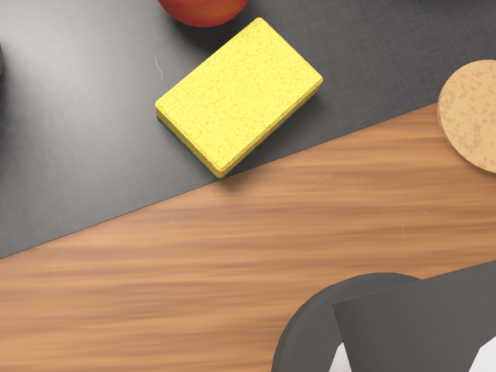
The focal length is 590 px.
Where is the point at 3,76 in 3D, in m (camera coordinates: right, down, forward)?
(-0.159, -0.071, 0.385)

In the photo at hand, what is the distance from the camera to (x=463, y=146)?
1.332ft

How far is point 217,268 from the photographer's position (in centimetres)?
37.1

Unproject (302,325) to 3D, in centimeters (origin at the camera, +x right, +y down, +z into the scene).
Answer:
(3.1, 7.9, 33.4)

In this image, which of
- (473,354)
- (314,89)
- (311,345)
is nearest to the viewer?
(473,354)

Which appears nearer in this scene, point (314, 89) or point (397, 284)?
point (397, 284)

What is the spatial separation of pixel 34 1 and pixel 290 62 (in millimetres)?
179

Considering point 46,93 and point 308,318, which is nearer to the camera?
point 308,318

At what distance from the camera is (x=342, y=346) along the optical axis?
32.7 centimetres

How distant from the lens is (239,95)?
0.374 meters

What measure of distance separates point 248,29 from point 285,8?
0.050 m

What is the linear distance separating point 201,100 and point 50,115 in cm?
10.0

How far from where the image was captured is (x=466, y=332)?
18.5cm

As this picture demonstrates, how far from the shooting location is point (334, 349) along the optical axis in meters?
0.332

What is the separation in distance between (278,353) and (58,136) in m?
0.193

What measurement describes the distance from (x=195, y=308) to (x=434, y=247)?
161mm

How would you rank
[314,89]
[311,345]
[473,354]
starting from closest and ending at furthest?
[473,354], [311,345], [314,89]

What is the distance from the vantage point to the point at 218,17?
37.8cm

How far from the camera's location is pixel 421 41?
0.428m

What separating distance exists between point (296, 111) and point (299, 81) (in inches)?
0.95

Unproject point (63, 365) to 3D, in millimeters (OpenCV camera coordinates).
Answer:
(-108, 105, 346)

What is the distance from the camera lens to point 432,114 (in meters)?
0.416

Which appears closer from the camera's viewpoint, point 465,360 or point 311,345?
point 465,360
